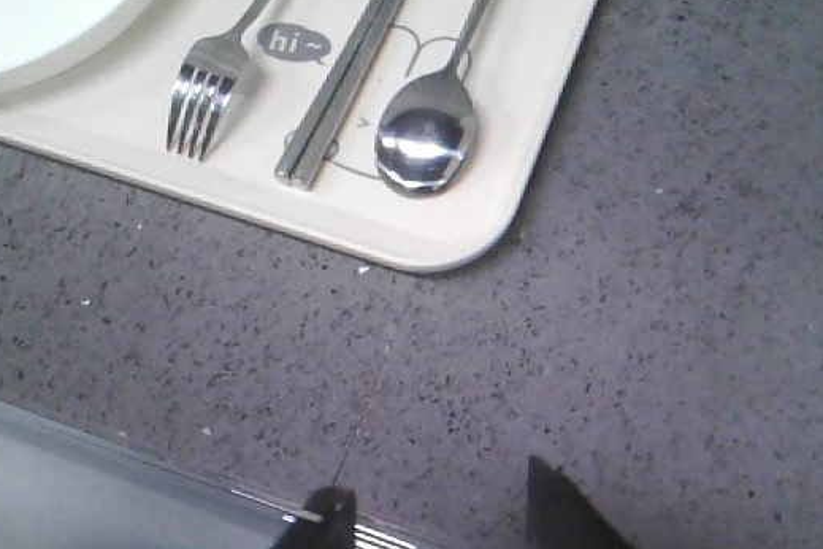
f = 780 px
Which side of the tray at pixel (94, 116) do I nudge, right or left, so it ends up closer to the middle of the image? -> left
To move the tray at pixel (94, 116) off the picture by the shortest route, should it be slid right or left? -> left
